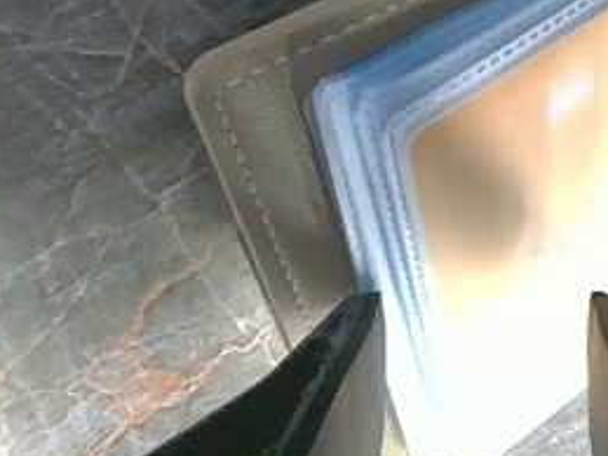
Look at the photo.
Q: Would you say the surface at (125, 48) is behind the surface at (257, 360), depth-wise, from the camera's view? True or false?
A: False
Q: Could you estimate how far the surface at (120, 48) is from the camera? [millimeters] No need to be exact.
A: Approx. 122 mm
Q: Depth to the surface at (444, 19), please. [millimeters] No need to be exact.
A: Approx. 126 mm
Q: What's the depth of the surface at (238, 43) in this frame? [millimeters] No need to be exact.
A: Approx. 127 mm
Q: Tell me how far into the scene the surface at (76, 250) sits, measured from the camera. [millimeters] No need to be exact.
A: Approx. 139 mm
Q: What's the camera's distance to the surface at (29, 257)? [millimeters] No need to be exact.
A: Approx. 137 mm
